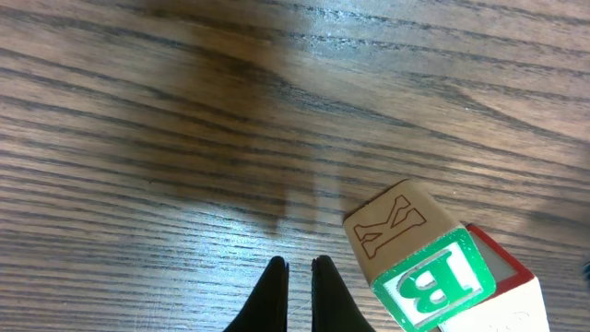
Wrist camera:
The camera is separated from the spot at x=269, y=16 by 8 cm.
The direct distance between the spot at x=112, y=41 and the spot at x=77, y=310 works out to 10 cm.
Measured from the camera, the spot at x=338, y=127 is 9 cm away.
